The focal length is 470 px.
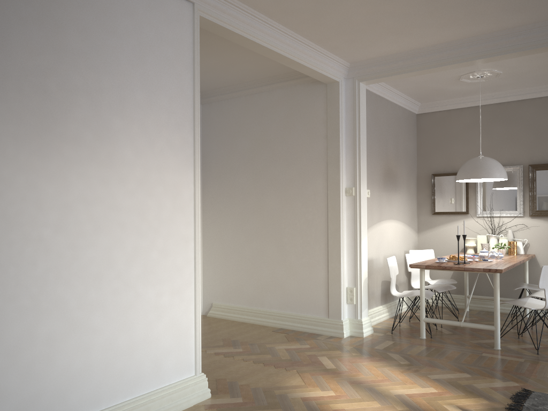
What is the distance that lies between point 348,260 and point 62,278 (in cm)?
314

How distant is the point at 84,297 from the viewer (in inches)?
99.5

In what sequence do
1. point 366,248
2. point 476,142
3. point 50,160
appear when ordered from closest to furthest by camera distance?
1. point 50,160
2. point 366,248
3. point 476,142

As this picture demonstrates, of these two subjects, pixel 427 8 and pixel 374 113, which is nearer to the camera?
pixel 427 8

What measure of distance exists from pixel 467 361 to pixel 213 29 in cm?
336

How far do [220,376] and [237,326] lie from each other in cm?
170

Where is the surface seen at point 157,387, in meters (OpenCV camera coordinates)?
(-0.72, 1.07, 2.92)

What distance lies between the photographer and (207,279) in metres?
5.96

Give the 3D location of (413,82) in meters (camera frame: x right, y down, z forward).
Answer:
(1.63, -1.52, 5.54)

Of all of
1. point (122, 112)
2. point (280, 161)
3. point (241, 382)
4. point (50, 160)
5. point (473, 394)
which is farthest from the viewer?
point (280, 161)

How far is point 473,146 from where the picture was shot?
20.5 feet

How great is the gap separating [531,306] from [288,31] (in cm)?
328

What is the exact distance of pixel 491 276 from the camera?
6109 millimetres

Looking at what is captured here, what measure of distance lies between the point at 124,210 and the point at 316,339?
272cm

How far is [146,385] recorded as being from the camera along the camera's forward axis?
2853mm

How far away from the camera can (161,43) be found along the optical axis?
298 cm

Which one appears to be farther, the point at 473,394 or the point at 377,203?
the point at 377,203

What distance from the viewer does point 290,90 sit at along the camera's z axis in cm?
523

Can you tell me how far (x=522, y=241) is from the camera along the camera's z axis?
5811 mm

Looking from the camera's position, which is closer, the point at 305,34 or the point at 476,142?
the point at 305,34

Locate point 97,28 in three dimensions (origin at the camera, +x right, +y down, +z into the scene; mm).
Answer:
(-972, -1014, 2609)

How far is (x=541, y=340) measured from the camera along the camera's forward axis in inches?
183

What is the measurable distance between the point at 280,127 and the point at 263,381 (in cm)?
284
